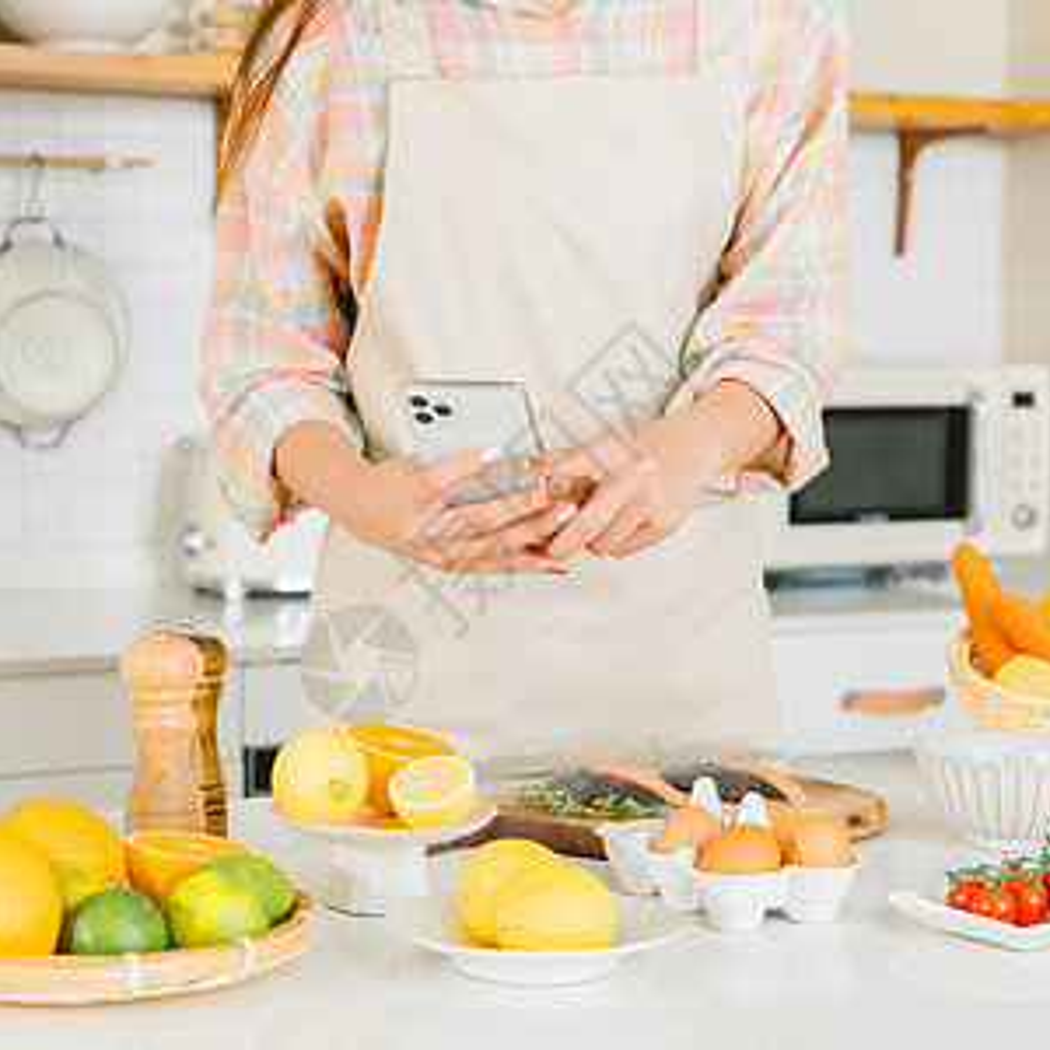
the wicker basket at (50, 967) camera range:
1.60 m
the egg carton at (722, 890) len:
0.14 m
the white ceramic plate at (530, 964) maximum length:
0.15 m
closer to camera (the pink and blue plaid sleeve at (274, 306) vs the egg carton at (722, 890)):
the egg carton
